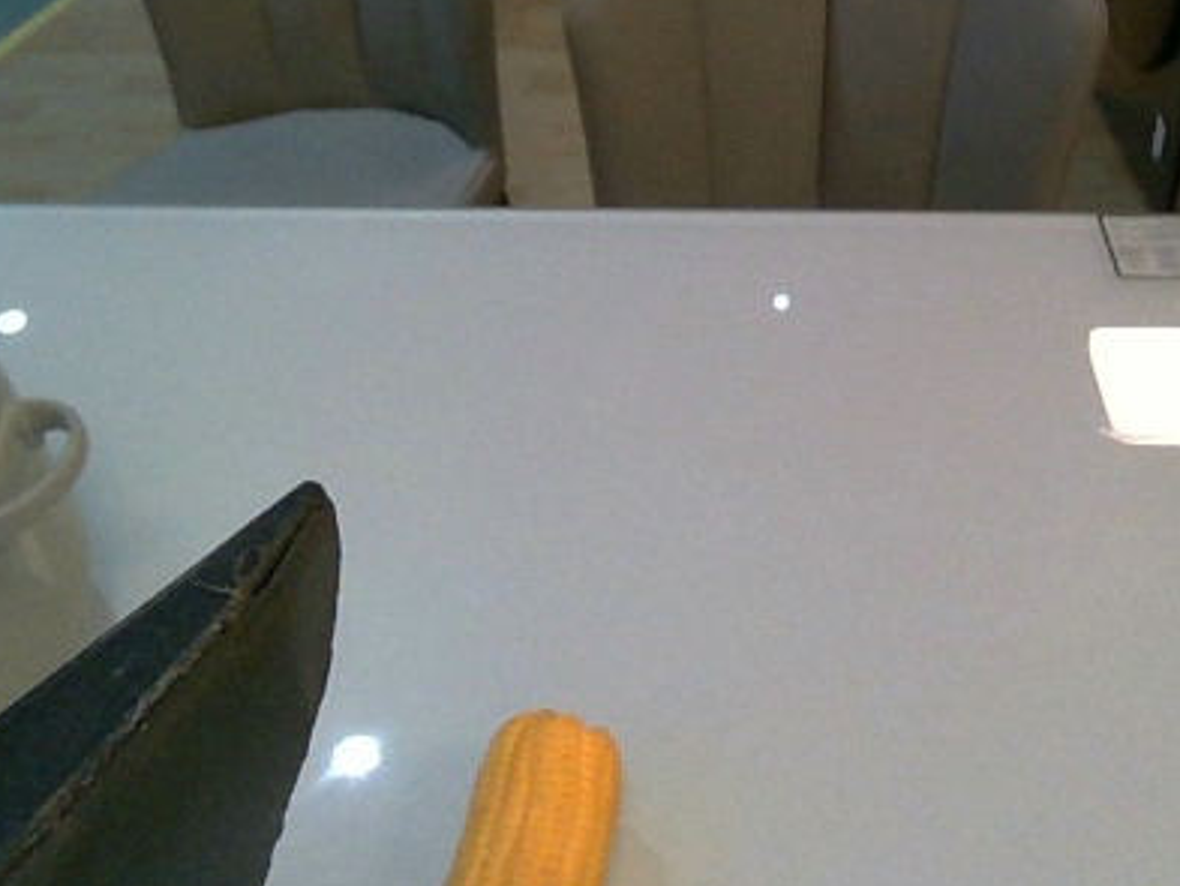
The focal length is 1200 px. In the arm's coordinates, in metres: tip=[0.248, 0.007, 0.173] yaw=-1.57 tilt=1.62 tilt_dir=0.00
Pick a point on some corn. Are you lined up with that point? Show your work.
Corn: pixel (532, 854)
Where the gripper would land if lowered straight down: below the image
Offset right in the image: about -0.079 m
Offset up in the image: about 0.174 m
Image right, in the arm's axes = (cos(yaw), sin(yaw)) = (cos(-1.57), sin(-1.57)) = (0.001, -1.000)
Image up, in the arm's axes = (-sin(yaw), cos(yaw)) = (1.000, 0.001)
Move = offset right * image right + offset up * image up = -0.079 * (0.001, -1.000) + 0.174 * (1.000, 0.001) = (0.174, 0.079) m
New position = tip + move = (0.248, 0.007) + (0.174, 0.079) = (0.422, 0.086) m
Distance to move = sqrt(0.174^2 + 0.079^2) = 0.191 m
Lined up (within 0.02 m)? 0.191 >= 0.02, so no
